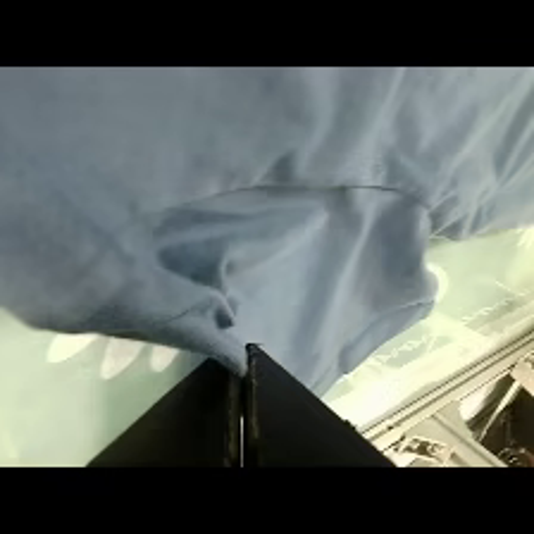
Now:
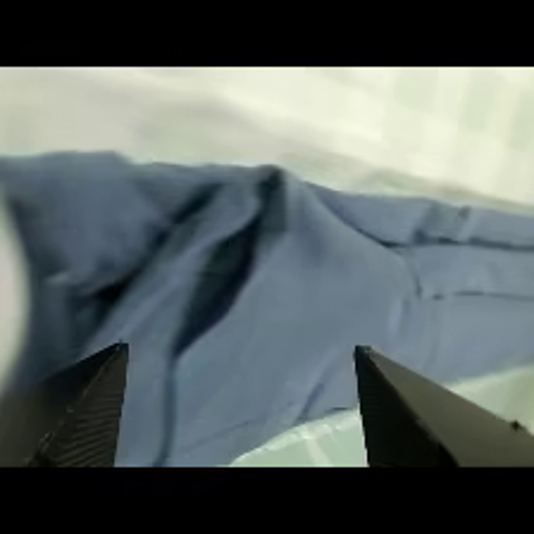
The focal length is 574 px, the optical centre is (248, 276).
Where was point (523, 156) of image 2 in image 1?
out of view
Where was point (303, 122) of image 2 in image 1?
out of view
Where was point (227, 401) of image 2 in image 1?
out of view
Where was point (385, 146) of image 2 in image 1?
out of view
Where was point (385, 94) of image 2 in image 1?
out of view
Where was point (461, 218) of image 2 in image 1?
out of view
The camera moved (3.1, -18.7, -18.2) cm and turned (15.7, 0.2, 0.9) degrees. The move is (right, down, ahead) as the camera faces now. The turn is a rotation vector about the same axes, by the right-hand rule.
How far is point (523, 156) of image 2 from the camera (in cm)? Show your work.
In image 1: out of view, so can't triangulate
Depth by eye ≈ 44.1 cm
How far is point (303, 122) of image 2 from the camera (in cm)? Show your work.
In image 1: out of view, so can't triangulate
Depth by eye ≈ 27.8 cm
